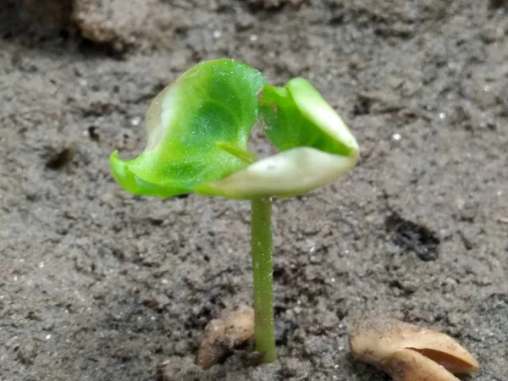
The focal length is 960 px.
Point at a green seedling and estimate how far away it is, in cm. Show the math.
Pixel: (224, 157)
Edge pixels: (184, 74), (275, 356)
Size in the image = √((275 − 184)² + (356 − 74)²) = 296 px
True size ≈ 4.4 cm
Distance = focal length × true size / size in the image = 960 × 4.4 / 296 = 14.3 cm
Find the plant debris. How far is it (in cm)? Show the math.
Pixel: (225, 335)
Edge pixels: (196, 363), (252, 309)
Size in the image = √((252 − 196)² + (363 − 309)²) = 78 px
True size ≈ 1.4 cm
Distance = focal length × true size / size in the image = 960 × 1.4 / 78 = 17.2 cm
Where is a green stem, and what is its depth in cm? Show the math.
Pixel: (262, 277)
Edge pixels: (261, 197), (266, 361)
Size in the image = √((266 − 261)² + (361 − 197)²) = 164 px
True size ≈ 2.6 cm
Distance = focal length × true size / size in the image = 960 × 2.6 / 164 = 15.2 cm
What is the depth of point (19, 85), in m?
0.211
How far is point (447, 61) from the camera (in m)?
0.221
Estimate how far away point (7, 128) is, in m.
0.201
